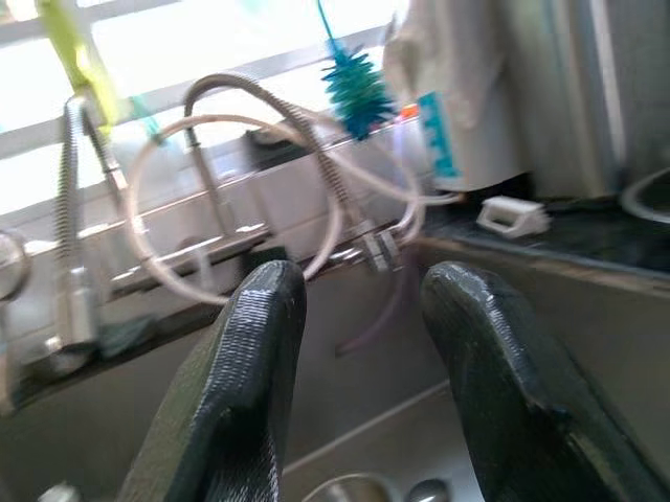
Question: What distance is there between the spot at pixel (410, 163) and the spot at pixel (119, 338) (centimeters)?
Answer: 41.3 centimetres

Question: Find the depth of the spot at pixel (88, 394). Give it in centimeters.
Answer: 43.6 centimetres

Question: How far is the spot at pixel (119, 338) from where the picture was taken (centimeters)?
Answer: 45.0 centimetres

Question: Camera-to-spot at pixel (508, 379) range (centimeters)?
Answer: 6.1 centimetres

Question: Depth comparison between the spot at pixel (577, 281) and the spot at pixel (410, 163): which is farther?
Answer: the spot at pixel (410, 163)

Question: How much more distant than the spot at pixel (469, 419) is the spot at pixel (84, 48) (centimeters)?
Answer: 37.9 centimetres

